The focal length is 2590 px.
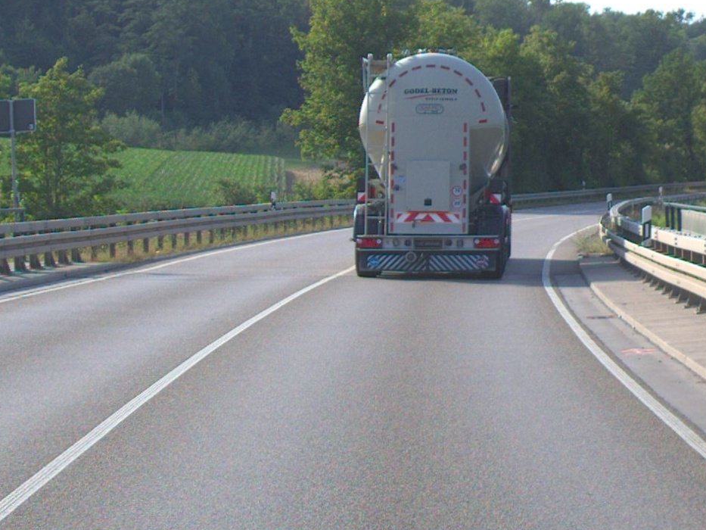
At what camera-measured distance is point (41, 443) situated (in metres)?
15.6

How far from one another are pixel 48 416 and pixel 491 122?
25.7 m

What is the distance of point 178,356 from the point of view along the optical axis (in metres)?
23.5

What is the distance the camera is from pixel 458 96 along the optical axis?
42871 mm

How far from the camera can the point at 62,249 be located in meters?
43.2

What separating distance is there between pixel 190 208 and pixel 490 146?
1752 cm

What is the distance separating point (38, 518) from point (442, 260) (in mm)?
30807

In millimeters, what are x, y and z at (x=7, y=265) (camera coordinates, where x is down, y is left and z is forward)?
(3, 5392, 40447)

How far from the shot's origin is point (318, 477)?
1382cm

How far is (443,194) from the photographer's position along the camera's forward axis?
140ft

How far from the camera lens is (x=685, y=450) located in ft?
51.3

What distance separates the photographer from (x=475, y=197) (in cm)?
4240

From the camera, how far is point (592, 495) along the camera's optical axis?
13179 millimetres

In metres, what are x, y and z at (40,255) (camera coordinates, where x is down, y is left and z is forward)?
(-0.15, 5.20, 43.13)

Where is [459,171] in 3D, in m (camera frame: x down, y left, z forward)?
(-1.53, -1.75, 42.63)
